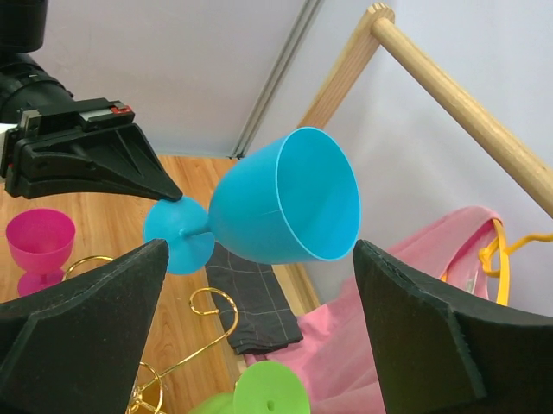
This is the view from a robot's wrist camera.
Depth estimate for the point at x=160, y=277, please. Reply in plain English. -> The camera is separated from the point at x=160, y=277 by 5.6in.
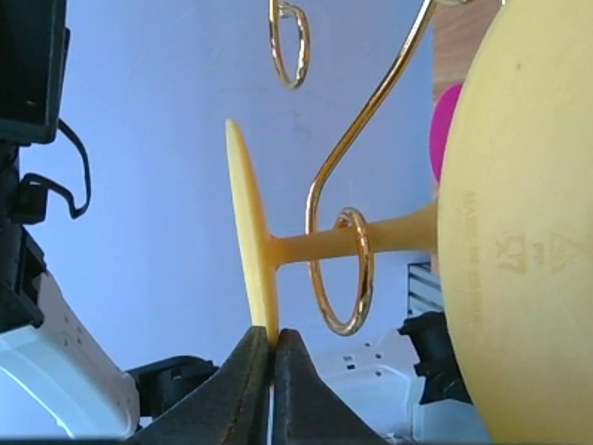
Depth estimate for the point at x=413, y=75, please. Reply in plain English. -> The camera is separated from the point at x=413, y=75 by 34.7in.
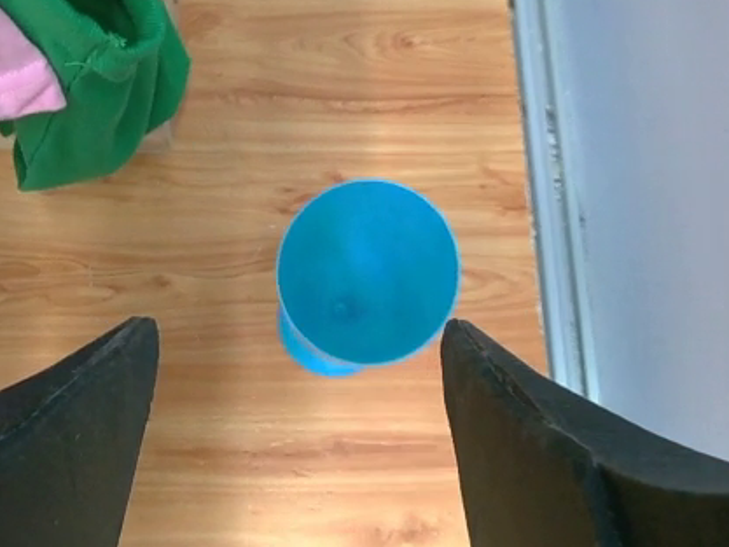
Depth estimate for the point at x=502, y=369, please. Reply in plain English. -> The camera is separated from the point at x=502, y=369 by 4.5in.
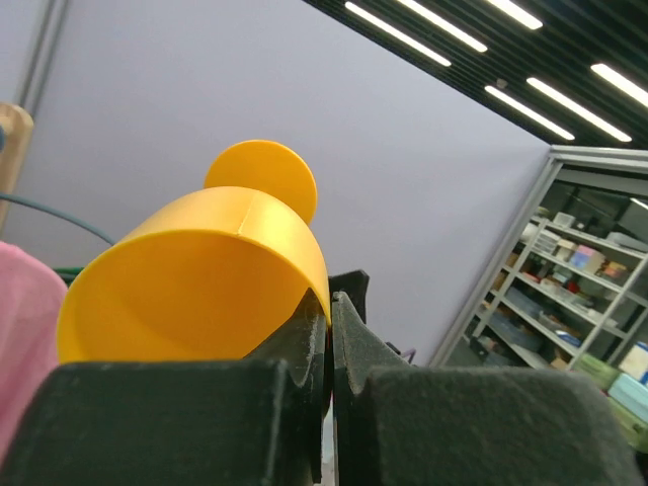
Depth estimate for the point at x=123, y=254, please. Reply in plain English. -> The camera is separated from the point at x=123, y=254 by 5.1in.
